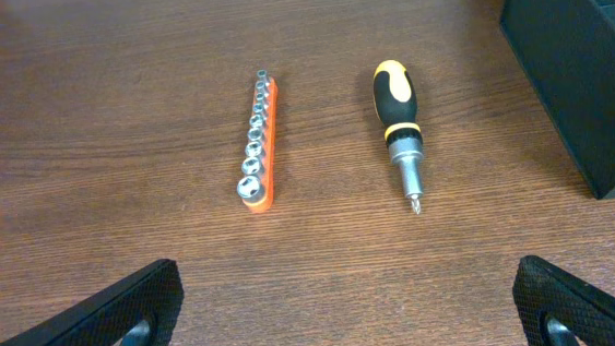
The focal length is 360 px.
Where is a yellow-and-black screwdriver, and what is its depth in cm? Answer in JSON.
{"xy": [394, 92], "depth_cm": 24.7}
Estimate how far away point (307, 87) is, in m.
0.30
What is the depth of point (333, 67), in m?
0.31
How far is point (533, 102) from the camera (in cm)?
26.4
